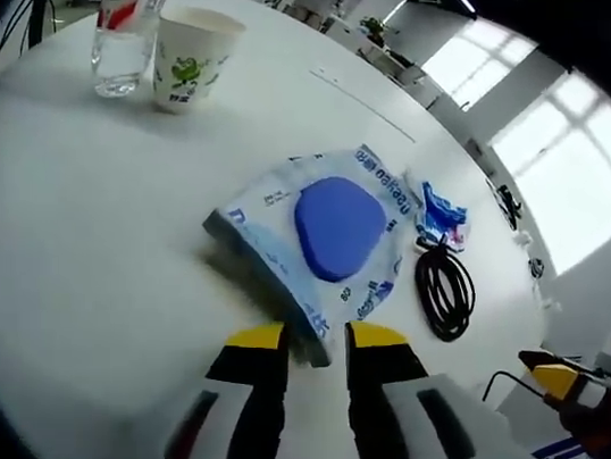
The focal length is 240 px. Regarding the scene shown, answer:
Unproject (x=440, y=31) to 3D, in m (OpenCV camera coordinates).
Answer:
(2.637, -3.929, 2.962)

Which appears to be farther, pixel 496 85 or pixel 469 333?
pixel 496 85

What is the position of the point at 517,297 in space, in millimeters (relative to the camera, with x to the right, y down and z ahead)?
(608, 208, 471)

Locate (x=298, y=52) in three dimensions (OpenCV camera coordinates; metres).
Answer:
(-0.020, -0.366, 0.403)

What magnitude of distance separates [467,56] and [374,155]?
173.89 inches

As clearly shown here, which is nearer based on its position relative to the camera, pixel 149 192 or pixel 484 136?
pixel 149 192

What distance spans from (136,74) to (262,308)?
0.214 metres

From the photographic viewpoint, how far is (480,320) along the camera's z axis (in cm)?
27.4

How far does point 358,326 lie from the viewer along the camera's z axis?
0.103 m

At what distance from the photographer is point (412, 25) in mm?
3642

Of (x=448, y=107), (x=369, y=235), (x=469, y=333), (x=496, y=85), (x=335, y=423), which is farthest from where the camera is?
(x=496, y=85)

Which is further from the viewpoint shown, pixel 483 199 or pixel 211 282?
pixel 483 199

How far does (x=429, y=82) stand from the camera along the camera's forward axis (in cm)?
286.8

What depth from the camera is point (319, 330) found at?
0.430 ft

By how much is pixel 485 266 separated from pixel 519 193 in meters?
2.347

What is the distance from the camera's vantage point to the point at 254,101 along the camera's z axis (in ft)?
0.764

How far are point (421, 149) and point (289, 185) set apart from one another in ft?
1.421

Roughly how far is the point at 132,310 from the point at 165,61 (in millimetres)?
163

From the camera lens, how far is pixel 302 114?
0.269m

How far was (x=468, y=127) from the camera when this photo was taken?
4.835 ft

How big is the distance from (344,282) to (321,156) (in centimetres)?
12.2

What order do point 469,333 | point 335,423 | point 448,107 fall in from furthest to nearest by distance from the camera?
1. point 448,107
2. point 469,333
3. point 335,423

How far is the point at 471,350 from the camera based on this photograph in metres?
0.228
